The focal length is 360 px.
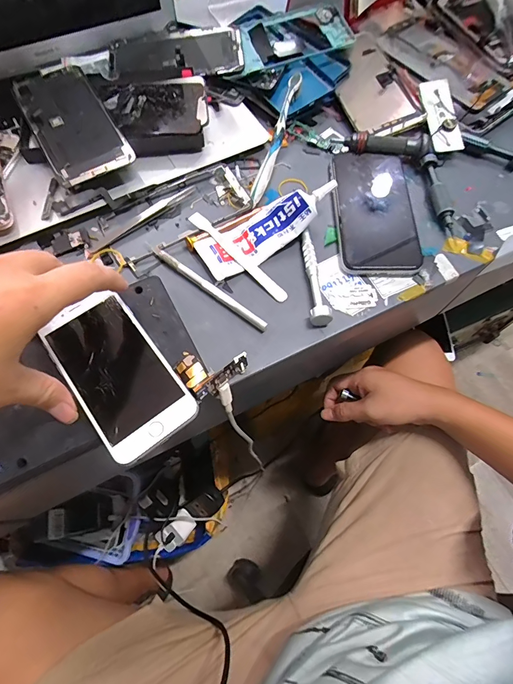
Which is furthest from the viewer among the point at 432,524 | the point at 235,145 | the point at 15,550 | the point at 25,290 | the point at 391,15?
the point at 15,550

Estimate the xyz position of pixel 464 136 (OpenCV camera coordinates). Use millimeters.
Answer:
(226, -224, 393)

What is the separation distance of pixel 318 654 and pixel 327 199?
1.440ft

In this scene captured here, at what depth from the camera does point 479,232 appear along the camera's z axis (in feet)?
1.15

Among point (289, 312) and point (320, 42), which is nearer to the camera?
point (289, 312)

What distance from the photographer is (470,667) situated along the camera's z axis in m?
0.26

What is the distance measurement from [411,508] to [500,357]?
85.4 centimetres

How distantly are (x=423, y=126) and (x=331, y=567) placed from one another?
0.54 meters

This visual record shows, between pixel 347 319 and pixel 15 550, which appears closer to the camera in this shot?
pixel 347 319

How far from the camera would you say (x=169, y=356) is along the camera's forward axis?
0.908ft

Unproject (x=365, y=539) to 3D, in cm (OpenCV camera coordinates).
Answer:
(13.6, 24.7, 45.3)

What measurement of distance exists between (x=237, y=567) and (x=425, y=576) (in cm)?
51.5

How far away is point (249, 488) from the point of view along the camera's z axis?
3.049 ft

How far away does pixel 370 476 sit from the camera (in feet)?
1.57

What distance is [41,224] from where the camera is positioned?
33.3 centimetres

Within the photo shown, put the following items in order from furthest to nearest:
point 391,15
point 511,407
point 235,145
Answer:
point 511,407 → point 391,15 → point 235,145

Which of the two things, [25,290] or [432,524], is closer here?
[25,290]

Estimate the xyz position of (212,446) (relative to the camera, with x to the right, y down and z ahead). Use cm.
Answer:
(-8.8, 21.1, 72.6)

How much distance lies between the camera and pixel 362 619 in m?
0.36

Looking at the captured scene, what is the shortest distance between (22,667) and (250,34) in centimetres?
73.9

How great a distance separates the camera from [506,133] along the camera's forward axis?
416mm

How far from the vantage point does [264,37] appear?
16.88 inches

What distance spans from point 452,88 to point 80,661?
2.429 feet
